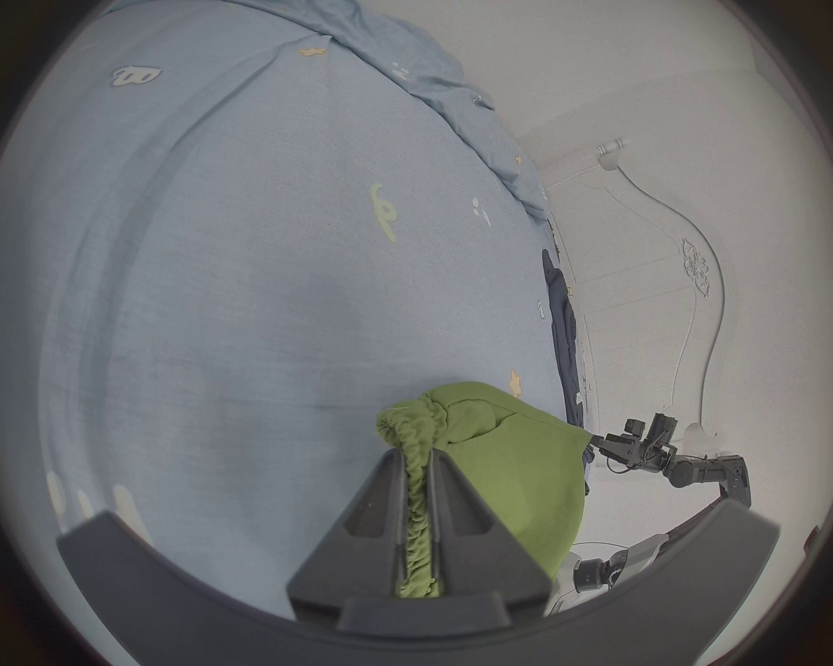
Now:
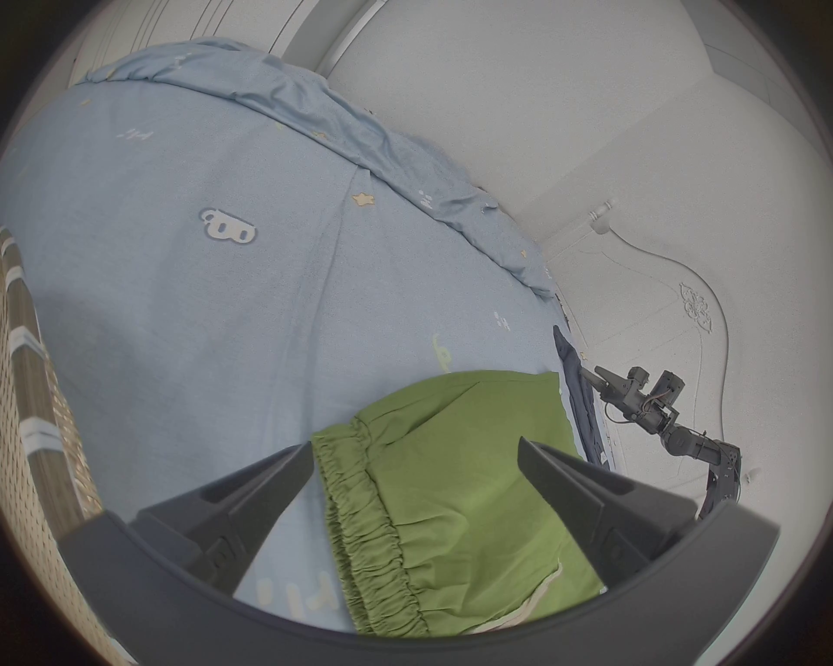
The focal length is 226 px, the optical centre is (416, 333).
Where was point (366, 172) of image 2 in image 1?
[326, 37]
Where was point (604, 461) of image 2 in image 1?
[579, 402]
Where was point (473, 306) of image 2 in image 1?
[444, 180]
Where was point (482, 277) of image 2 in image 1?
[462, 162]
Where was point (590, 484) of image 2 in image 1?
on the gripper
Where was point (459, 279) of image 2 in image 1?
[429, 149]
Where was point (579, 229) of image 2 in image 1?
[584, 161]
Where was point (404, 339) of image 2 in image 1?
[319, 172]
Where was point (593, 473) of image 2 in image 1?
on the gripper
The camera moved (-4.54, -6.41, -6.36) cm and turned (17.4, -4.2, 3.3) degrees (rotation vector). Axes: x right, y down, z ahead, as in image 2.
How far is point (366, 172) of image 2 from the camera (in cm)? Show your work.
Same point in image 1: (326, 37)
Lens distortion: too large to triangulate
Depth: about 33.3 cm
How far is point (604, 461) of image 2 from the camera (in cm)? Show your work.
Same point in image 1: (579, 402)
Lens distortion: too large to triangulate
Depth: about 49.9 cm
